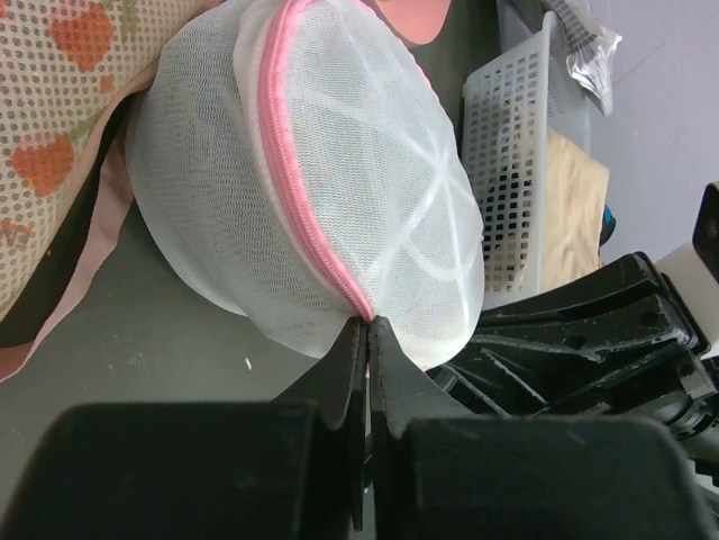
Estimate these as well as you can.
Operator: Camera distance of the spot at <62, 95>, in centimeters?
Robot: Around 14.0 centimeters.
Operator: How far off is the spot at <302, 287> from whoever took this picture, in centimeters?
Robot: I'd say 14.1 centimeters.
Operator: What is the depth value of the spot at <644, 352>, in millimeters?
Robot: I'd estimate 200 millimeters.
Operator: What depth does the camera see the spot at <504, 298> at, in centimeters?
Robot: It's about 43.5 centimeters away.
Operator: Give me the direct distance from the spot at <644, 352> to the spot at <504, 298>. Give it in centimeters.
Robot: About 23.6 centimeters, straight-line.
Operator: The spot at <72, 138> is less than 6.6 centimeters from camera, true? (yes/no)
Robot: No
